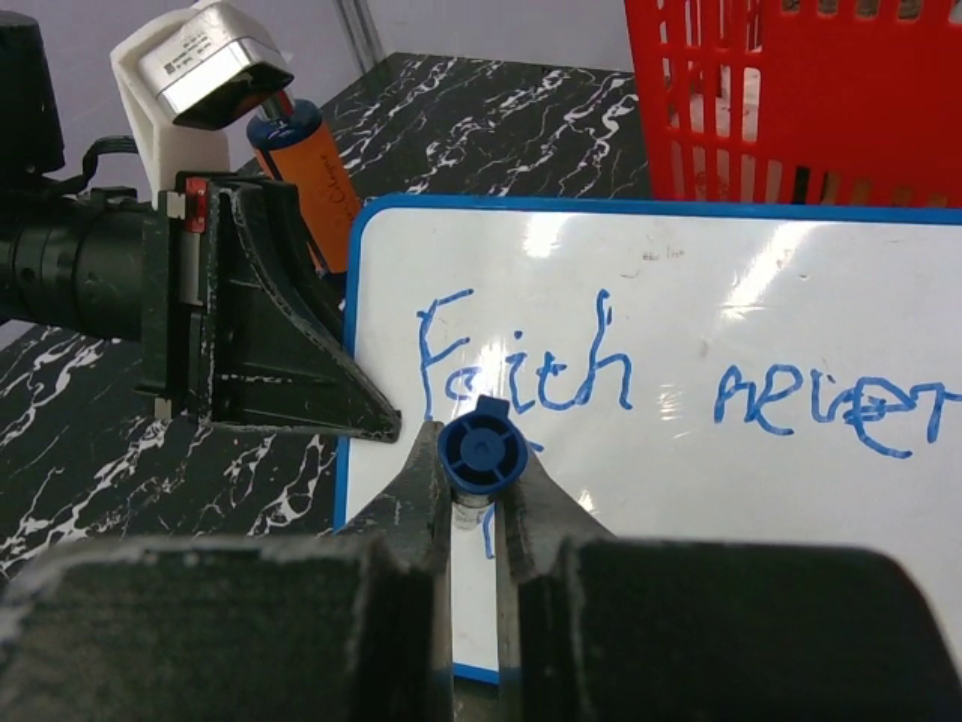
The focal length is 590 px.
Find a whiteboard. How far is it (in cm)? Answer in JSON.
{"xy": [719, 375], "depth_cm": 23.3}
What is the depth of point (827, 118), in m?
0.28
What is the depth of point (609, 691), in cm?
3.4
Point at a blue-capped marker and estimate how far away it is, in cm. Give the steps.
Location: (483, 447)
Endpoints: (445, 469), (522, 434)
Apparent size = sqrt((522 - 445)^2 + (469 - 434)^2) = 85 px
Actual size: about 1.4 cm
Depth = focal length * actual size / apparent size = 590 * 1.4 / 85 = 9.7 cm
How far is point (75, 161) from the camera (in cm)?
57.1
